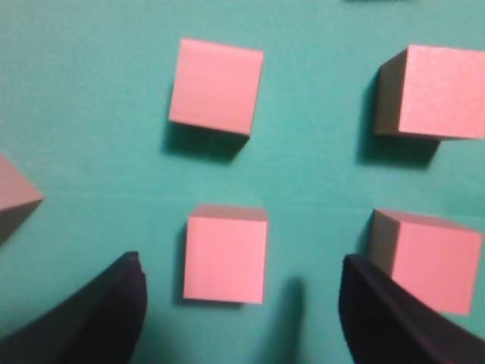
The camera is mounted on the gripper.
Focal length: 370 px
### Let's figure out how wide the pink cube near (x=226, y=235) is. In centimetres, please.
My estimate is 2.9 cm.

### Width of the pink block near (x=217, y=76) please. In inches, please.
The pink block near (x=217, y=76): about 1.2 in.

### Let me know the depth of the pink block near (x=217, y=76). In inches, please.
Around 5.2 in.

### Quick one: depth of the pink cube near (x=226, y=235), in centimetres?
Roughly 13.6 cm from the viewpoint.

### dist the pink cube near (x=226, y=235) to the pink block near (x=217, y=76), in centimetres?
~5.8 cm

